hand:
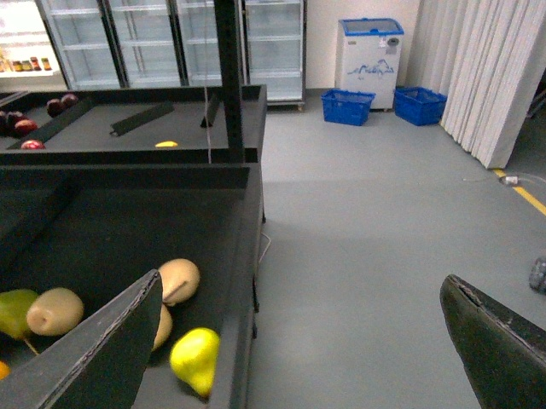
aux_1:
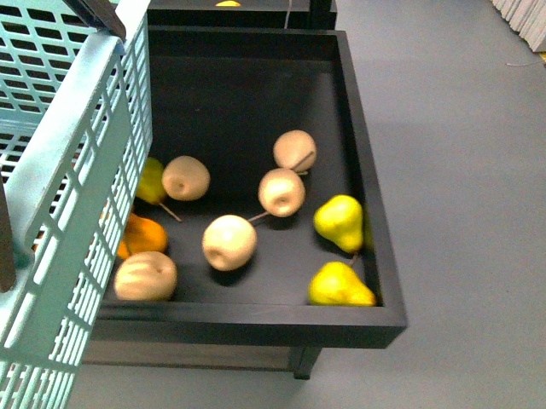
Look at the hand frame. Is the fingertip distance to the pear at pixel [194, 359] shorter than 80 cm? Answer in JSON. {"answer": true}
